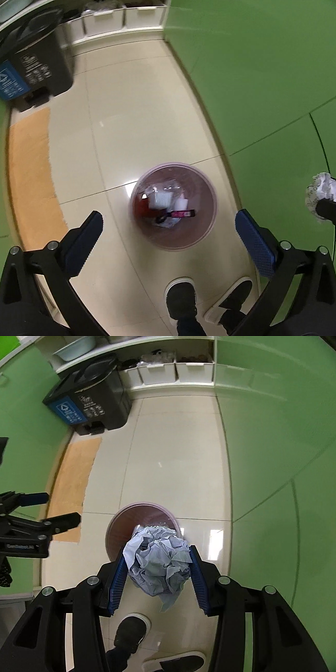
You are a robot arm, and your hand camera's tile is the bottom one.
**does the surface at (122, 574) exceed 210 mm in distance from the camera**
No

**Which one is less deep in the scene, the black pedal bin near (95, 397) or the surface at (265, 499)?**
surface at (265, 499)

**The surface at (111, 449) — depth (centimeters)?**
77

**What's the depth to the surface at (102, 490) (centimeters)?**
70

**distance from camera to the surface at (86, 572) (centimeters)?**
60

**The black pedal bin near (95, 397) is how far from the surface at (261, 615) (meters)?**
0.86

